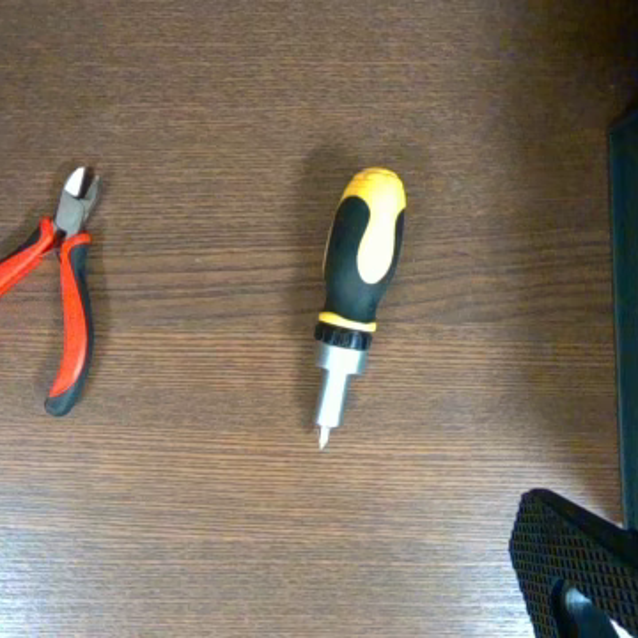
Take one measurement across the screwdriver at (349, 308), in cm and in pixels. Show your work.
Physical size ~ 12.1 cm
Opposite edges: (319, 441), (382, 168)
Size in pixels = sqrt((382 - 319)**2 + (441 - 168)**2) = 280 px
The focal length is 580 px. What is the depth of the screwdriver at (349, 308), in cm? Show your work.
Distance from the camera = focal length * physical size / size in pixels = 580 * 12.1 / 280 = 25.1 cm
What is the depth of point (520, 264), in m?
0.26
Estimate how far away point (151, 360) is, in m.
0.26
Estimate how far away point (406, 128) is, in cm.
25.8
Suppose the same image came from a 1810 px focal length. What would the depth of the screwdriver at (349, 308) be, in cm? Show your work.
Distance from the camera = focal length * physical size / size in pixels = 1810 * 12.1 / 280 = 78.2 cm
